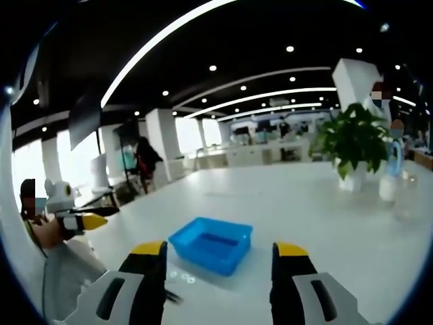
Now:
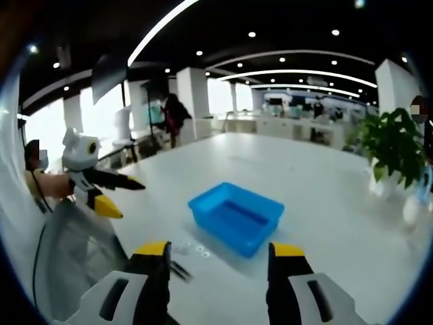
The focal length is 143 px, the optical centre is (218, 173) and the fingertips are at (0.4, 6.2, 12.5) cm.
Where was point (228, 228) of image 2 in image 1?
[205, 253]
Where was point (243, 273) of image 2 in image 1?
[226, 289]
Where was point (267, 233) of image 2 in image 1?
[242, 252]
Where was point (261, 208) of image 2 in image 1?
[232, 233]
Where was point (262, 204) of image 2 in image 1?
[233, 230]
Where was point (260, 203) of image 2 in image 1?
[231, 229]
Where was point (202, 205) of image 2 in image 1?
[181, 239]
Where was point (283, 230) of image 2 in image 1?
[257, 248]
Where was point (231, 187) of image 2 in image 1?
[204, 221]
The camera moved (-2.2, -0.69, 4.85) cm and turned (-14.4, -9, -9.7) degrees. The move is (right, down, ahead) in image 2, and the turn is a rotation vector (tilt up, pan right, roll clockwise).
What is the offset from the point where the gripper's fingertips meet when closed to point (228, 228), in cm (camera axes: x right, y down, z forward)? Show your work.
In image 1: (205, 253)
Lens distortion: too large to triangulate
Depth ≈ 22.9 cm
Right of the camera ≈ 1.7 cm
Down from the camera ≈ 9.2 cm
Offset = (right, down, depth) - fingertips = (1.7, 9.2, 22.9) - (0.4, 6.2, 12.5) = (1.3, 3.0, 10.4) cm
Between the fingers? no
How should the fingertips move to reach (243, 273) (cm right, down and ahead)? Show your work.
In image 1: (226, 289)
Lens distortion: too large to triangulate
Depth ≈ 19.3 cm
Right of the camera ≈ 4.1 cm
Down from the camera ≈ 16.4 cm
Offset = (right, down, depth) - fingertips = (4.1, 16.4, 19.3) - (0.4, 6.2, 12.5) = (3.7, 10.2, 6.8) cm
Between the fingers? no
